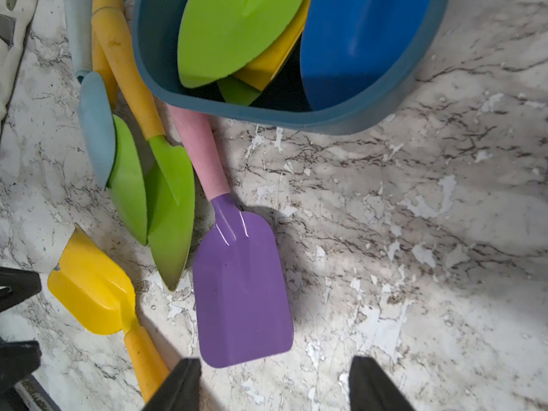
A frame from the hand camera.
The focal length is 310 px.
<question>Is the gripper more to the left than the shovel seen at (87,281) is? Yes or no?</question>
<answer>No.</answer>
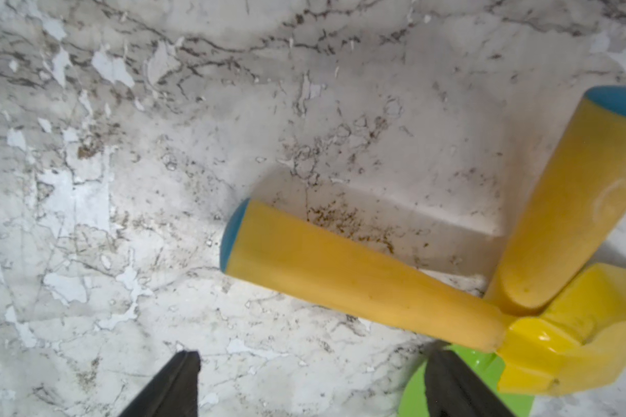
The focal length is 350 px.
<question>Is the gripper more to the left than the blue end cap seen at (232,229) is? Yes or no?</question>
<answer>No.</answer>
